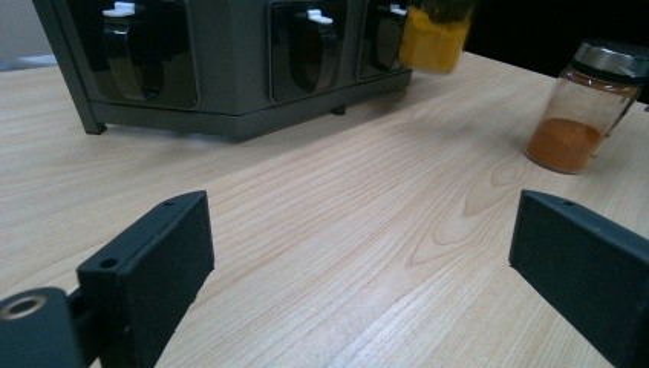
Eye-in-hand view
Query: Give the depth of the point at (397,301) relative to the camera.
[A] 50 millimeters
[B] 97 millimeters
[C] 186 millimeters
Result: [C] 186 millimeters
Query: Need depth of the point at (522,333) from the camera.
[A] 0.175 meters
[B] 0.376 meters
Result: [A] 0.175 meters
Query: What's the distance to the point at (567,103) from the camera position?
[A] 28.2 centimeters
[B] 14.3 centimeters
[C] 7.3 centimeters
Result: [A] 28.2 centimeters
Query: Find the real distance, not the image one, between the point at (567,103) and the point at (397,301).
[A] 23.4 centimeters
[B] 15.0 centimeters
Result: [A] 23.4 centimeters
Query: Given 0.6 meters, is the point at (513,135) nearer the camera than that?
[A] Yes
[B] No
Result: [A] Yes
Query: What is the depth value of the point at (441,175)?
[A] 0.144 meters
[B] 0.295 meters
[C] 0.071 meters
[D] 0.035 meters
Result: [B] 0.295 meters
